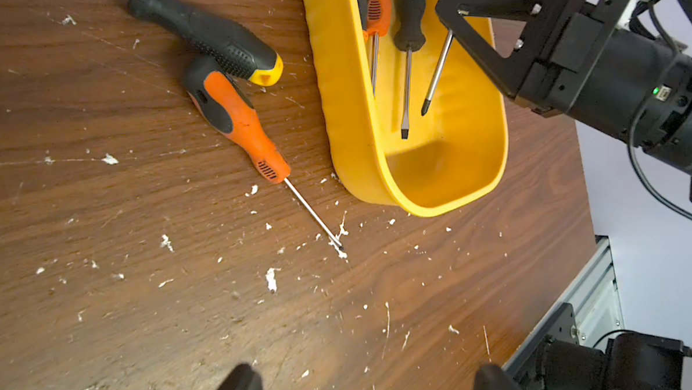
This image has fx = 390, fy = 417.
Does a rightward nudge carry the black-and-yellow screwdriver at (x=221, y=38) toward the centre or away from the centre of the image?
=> Toward the centre
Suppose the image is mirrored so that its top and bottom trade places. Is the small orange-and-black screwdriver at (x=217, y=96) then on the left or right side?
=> Left
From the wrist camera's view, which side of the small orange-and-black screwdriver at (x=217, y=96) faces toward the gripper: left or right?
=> Right
